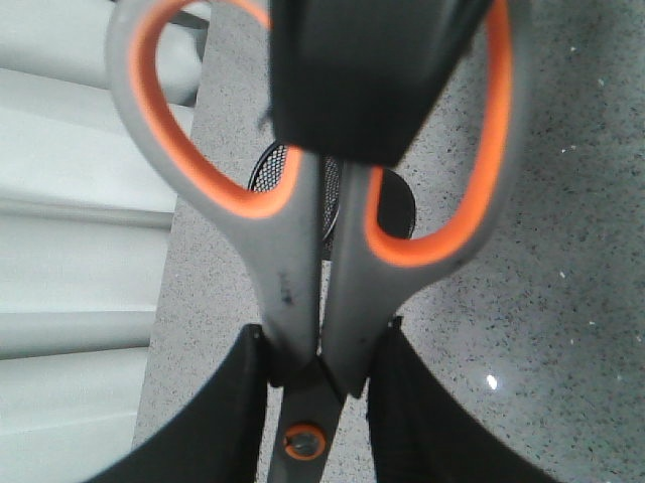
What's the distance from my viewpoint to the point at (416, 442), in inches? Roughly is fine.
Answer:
~3 inches
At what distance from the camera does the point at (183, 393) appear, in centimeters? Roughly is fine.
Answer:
~50 centimeters
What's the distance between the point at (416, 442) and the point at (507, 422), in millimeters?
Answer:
~271 millimeters
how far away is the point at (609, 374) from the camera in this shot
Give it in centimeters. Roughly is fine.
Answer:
~28 centimeters
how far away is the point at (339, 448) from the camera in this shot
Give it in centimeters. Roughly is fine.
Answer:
~38 centimeters
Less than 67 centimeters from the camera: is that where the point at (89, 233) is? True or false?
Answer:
True
